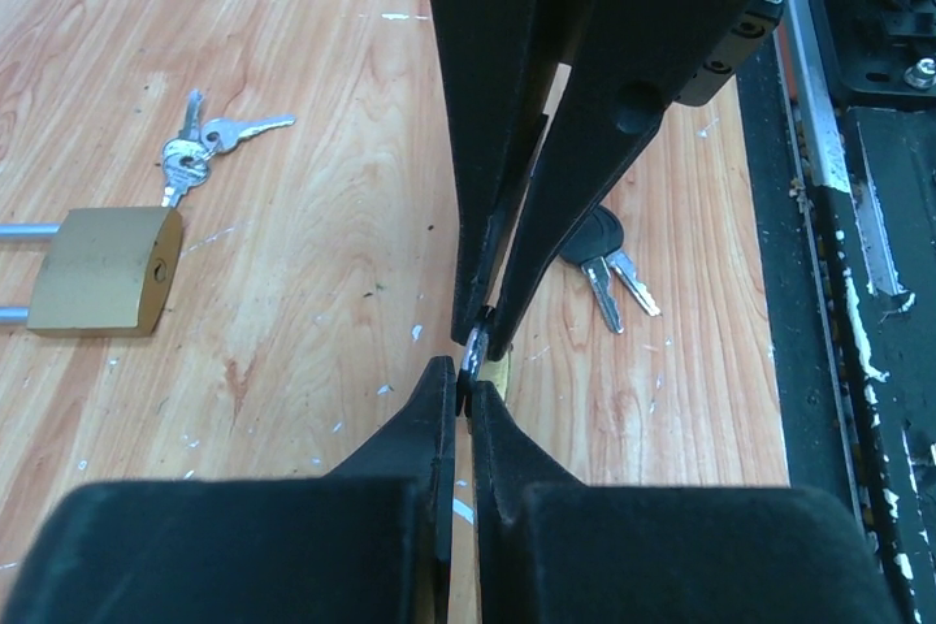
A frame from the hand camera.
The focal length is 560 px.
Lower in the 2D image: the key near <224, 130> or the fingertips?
The fingertips
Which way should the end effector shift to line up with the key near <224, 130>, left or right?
Left
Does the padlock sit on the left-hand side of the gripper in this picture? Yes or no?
Yes
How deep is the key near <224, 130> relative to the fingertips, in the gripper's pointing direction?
Approx. 6.1 inches
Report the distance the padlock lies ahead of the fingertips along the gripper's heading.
Approx. 2.9 inches
